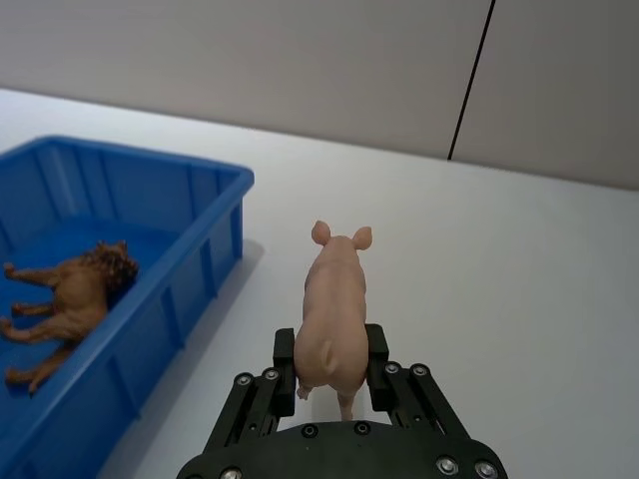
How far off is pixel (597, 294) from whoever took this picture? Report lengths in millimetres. Maybe 320 millimeters.
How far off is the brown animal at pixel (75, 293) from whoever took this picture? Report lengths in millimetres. Maybe 226 millimeters.
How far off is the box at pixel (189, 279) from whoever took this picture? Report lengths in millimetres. Maybe 233 millimeters.
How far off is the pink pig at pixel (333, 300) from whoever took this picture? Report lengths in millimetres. Maybe 165 millimeters.
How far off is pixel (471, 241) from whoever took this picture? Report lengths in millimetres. Maybe 370 millimeters.
